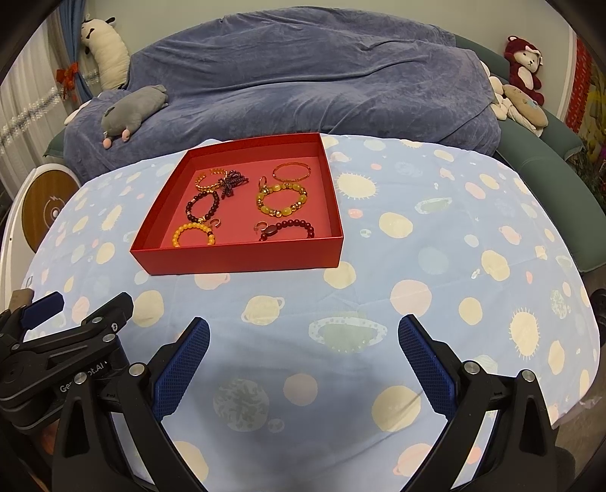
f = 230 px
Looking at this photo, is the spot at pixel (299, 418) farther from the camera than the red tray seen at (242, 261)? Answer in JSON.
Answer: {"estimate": false}
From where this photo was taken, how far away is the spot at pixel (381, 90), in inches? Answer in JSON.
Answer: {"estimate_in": 32.3}
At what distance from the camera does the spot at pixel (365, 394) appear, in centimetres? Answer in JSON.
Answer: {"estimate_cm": 17.3}
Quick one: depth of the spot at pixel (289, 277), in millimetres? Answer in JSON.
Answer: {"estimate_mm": 250}
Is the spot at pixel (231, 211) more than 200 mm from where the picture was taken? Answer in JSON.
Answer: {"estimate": true}
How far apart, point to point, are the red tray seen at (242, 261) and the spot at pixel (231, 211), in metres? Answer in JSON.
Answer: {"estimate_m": 0.111}
